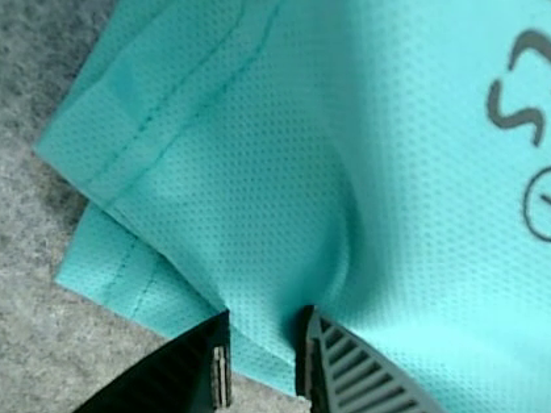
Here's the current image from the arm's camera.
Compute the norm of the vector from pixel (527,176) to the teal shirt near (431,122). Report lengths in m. 0.026 metres
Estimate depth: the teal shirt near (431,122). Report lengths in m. 0.115 metres
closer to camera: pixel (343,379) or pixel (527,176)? pixel (343,379)
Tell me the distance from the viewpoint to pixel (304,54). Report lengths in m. 0.114 metres
